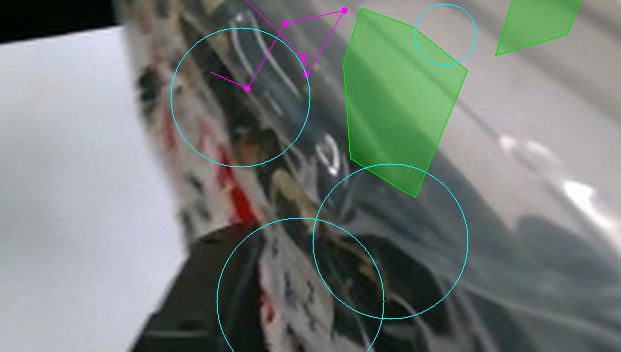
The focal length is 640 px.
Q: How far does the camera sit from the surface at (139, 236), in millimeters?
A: roughly 356 millimetres
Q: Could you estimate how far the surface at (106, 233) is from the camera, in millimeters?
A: roughly 358 millimetres
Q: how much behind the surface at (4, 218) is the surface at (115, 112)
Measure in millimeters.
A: roughly 70 millimetres
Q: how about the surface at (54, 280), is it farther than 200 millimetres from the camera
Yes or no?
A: yes
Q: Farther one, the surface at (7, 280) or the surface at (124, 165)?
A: the surface at (124, 165)
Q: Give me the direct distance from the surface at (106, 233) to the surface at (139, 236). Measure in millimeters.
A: roughly 19 millimetres
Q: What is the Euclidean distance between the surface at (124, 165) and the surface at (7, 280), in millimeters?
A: roughly 98 millimetres
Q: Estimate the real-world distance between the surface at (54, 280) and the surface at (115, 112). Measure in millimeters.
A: roughly 143 millimetres
